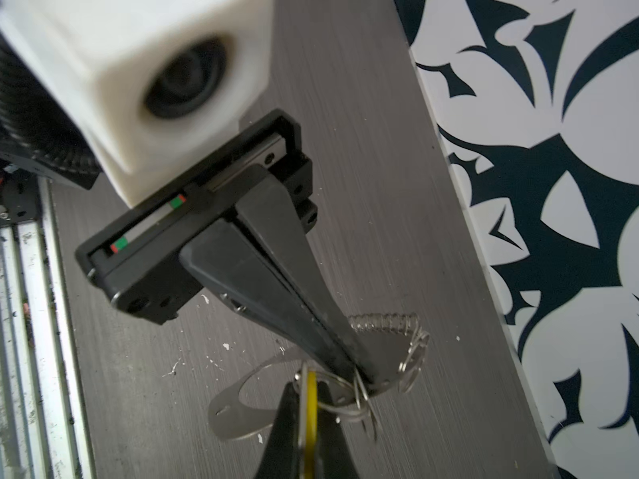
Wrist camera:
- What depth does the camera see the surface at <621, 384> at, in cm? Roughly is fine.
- 44 centimetres
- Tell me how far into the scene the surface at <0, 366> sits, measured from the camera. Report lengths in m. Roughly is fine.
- 0.32 metres
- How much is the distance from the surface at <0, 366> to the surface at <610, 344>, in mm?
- 873 millimetres
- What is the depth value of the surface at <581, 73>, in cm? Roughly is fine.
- 40 centimetres
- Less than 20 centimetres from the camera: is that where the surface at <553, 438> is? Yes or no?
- No
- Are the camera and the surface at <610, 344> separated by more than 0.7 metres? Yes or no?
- No
